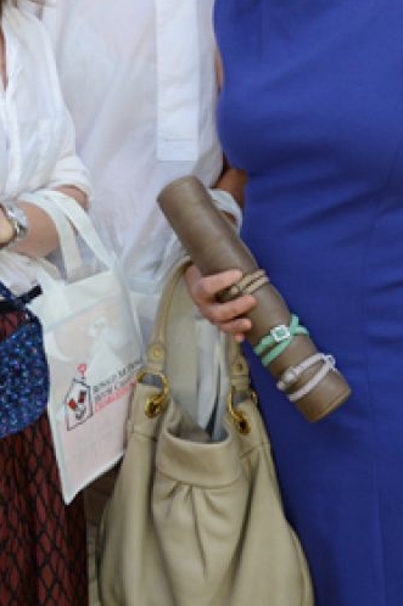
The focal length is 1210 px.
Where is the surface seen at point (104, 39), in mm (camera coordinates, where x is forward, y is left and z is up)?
(1824, 148, 401)

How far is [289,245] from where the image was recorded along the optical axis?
1572 millimetres

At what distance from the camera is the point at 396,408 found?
5.15 ft

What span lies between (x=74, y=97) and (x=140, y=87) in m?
0.11

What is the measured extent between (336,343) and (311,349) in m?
0.10

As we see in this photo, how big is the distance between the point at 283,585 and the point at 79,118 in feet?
2.52

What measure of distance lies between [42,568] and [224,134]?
0.62 meters

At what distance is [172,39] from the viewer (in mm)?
1804

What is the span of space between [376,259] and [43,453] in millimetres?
483

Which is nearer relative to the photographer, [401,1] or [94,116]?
[401,1]

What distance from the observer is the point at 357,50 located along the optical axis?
148 centimetres

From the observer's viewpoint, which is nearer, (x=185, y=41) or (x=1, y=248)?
(x=1, y=248)

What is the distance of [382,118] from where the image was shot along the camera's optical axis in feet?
4.76

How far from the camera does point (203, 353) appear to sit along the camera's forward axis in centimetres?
164

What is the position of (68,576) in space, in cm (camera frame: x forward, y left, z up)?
(163, 18, -36)

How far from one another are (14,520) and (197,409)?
0.95 feet

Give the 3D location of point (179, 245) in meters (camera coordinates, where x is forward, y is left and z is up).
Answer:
(1.86, 0.03, 0.09)

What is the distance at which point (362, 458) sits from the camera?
160 cm

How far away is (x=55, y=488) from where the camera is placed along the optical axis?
157cm

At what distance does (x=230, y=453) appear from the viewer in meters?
1.55
